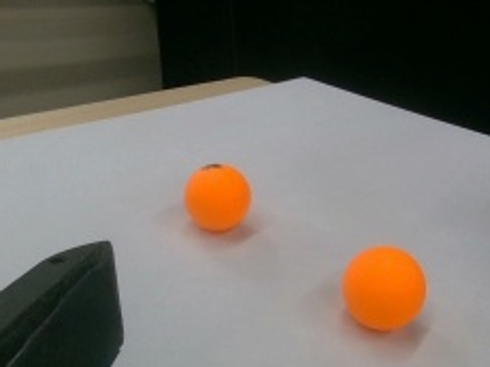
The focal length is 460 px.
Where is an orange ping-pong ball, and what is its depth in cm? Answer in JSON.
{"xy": [384, 284], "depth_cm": 20.7}
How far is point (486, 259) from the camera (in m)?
0.296
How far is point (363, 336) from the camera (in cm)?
22.4
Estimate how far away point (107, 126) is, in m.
0.407
